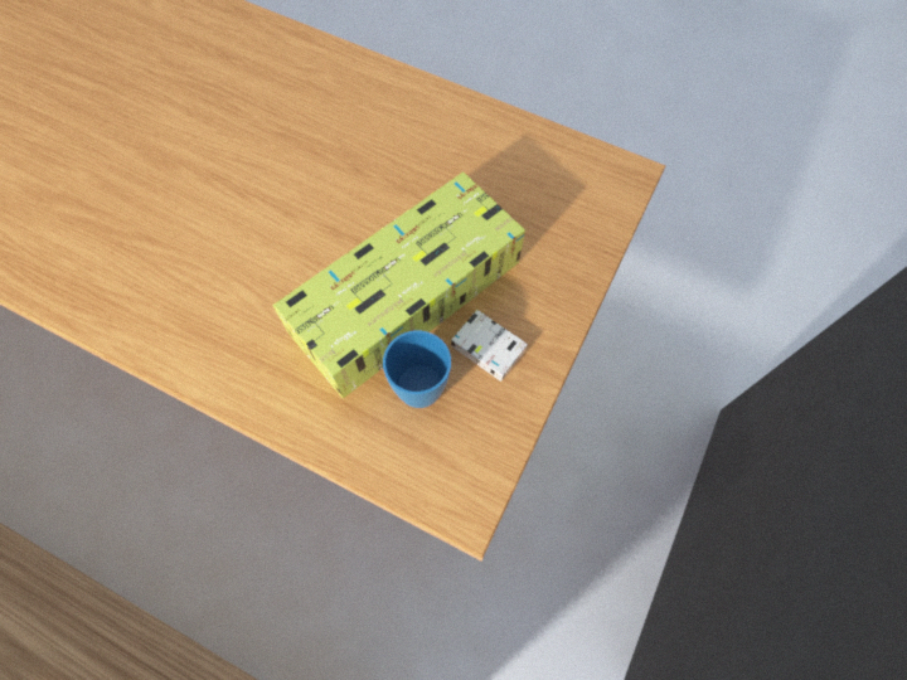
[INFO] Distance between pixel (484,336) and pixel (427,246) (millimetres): 114
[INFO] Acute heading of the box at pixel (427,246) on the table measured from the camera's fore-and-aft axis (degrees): 48
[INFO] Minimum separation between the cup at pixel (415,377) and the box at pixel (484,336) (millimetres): 31
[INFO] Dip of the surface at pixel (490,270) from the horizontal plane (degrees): 90
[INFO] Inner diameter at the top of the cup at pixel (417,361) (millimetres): 61
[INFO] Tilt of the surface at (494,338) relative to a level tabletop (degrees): 0
